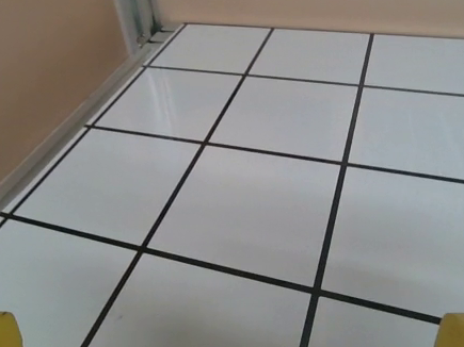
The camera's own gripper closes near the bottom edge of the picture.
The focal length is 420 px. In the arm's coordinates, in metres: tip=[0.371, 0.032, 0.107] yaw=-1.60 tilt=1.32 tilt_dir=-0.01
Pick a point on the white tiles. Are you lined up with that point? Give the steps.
White tiles: pixel (193, 98)
Spot straight below the gripper: below the image
Offset right in the image ~ -0.035 m
Offset up in the image ~ 0.265 m
Image right, in the arm's axes = (cos(yaw), sin(yaw)) = (cos(-1.60), sin(-1.60)) = (-0.029, -1.000)
Image up, in the arm's axes = (-sin(yaw), cos(yaw)) = (1.000, -0.029)
Move = offset right * image right + offset up * image up = -0.035 * (-0.029, -1.000) + 0.265 * (1.000, -0.029) = (0.266, 0.027) m
Target = tip + move = (0.371, 0.032) + (0.266, 0.027) = (0.637, 0.059) m
Length of the move = sqrt(0.266**2 + 0.027**2) = 0.267 m
Lined up (within 0.02 m)? 0.267 >= 0.02, so no
